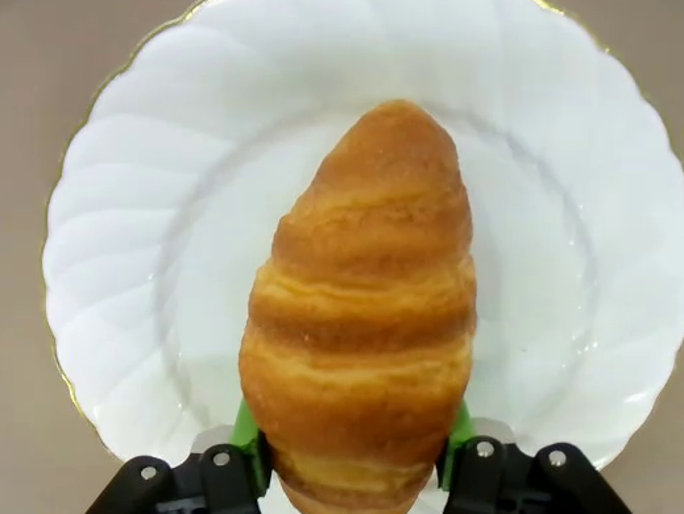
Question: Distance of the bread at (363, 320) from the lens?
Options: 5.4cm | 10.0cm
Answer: 10.0cm

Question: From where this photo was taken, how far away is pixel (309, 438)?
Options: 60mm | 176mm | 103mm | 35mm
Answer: 103mm

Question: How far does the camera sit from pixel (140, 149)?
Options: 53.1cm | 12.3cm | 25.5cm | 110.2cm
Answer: 12.3cm

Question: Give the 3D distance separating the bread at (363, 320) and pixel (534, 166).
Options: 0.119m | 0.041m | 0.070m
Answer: 0.070m

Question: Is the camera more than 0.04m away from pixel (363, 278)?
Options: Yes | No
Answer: Yes

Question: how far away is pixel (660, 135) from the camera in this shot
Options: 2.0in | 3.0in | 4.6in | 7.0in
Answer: 4.6in

